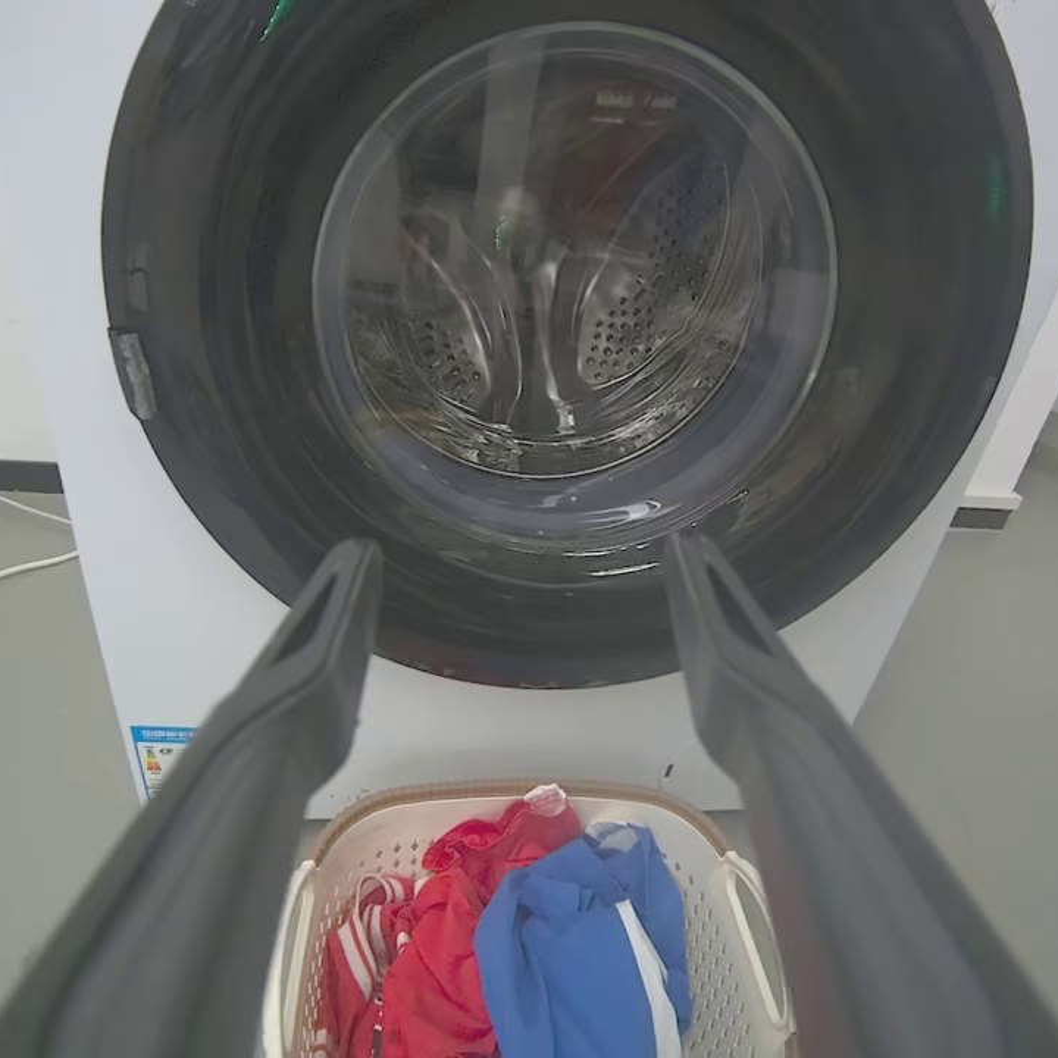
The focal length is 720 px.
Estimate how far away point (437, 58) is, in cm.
35.0
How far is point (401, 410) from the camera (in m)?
0.470
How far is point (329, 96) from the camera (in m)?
0.345
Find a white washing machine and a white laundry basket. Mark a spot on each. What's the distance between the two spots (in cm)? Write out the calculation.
White washing machine: pixel (525, 284), depth ≈ 45.0 cm
White laundry basket: pixel (381, 832), depth ≈ 52.5 cm
Difference across the image ≈ 39.4 cm
Depth difference = 52.5 − 45.0 = 7.5 cm
Total distance = √(difference across the image² + depth difference²) = √(39.4² + 7.5²) = 40.1 cm
